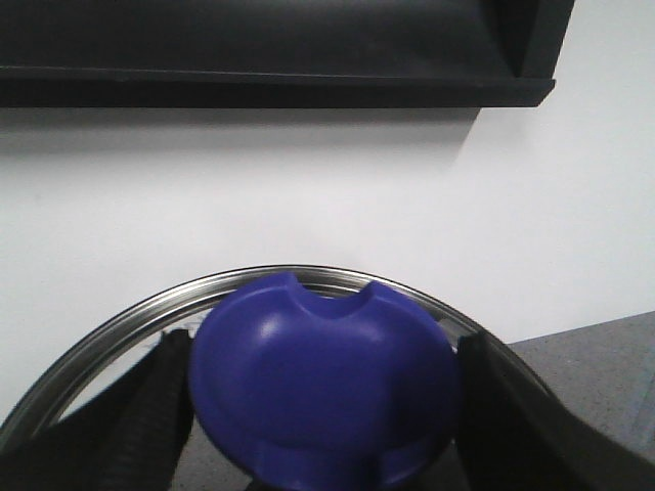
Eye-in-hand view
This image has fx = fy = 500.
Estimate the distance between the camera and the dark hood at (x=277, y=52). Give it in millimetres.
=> 322mm.
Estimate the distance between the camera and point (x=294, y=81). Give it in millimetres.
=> 320mm.
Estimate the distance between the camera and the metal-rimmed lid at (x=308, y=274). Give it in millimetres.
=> 201mm.
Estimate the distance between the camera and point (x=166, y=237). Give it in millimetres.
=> 394mm.
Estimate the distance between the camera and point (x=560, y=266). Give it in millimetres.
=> 605mm.
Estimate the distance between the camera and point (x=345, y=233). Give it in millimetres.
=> 463mm.
